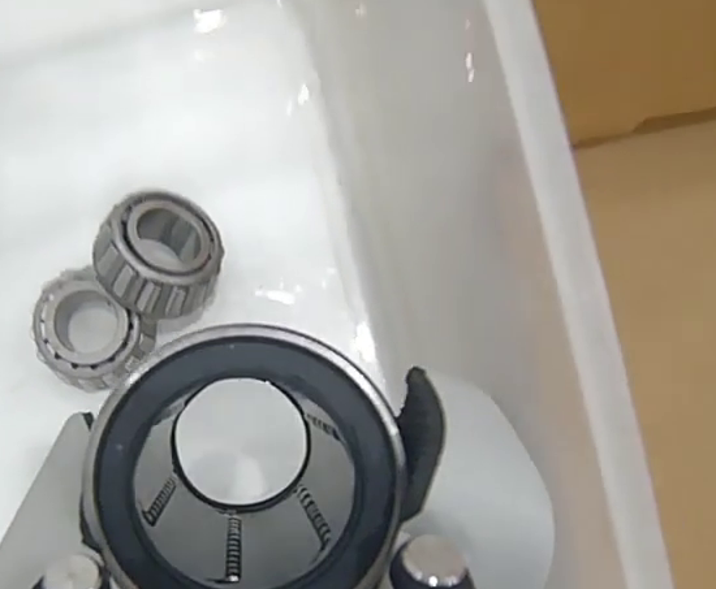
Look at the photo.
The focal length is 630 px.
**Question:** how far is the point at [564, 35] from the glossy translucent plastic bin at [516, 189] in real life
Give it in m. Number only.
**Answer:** 0.078

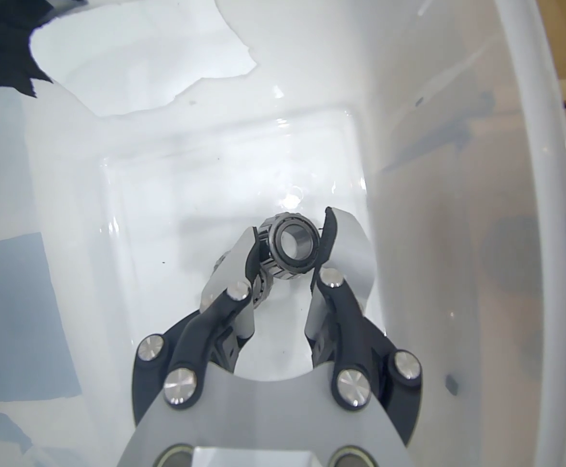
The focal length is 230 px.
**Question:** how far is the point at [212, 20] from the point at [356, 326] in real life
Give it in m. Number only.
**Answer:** 0.107

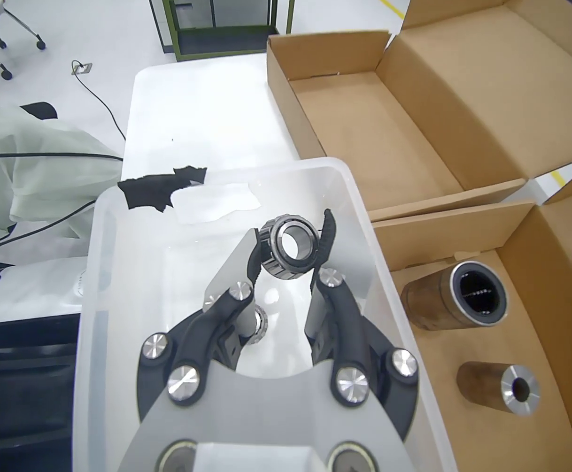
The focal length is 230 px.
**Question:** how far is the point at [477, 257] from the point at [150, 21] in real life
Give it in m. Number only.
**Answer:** 2.396

